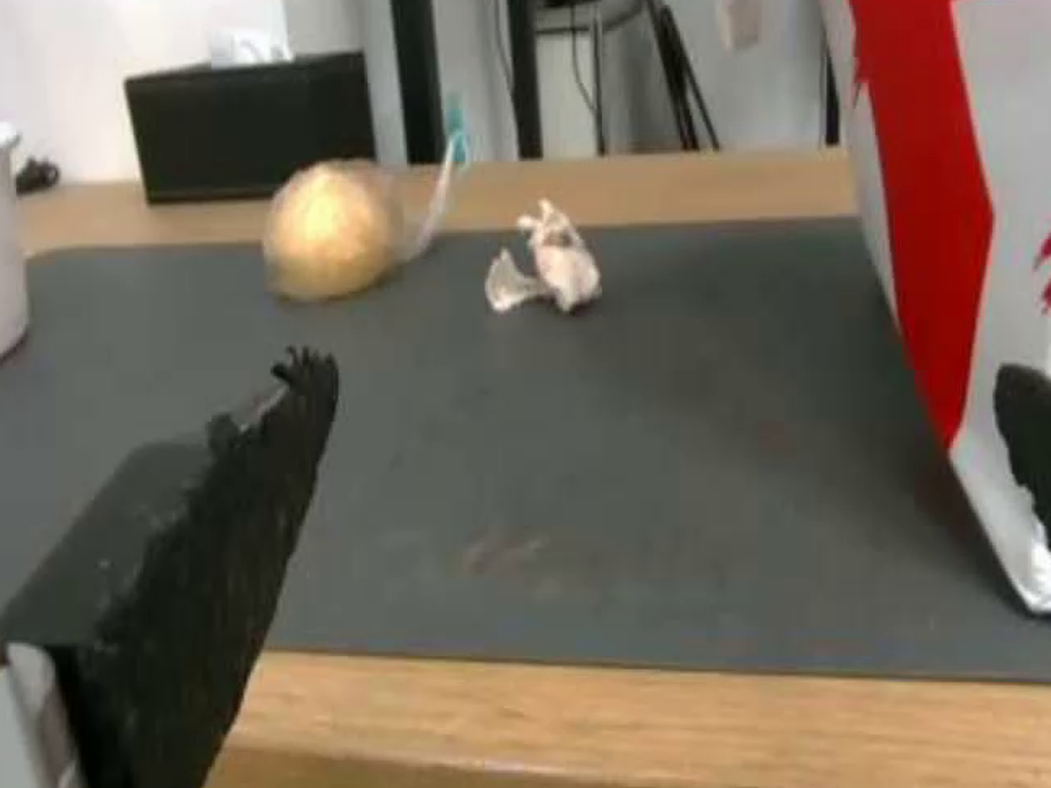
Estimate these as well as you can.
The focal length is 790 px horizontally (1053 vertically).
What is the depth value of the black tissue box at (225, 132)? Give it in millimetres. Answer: 772 millimetres
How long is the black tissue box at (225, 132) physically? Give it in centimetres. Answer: 22.6 centimetres
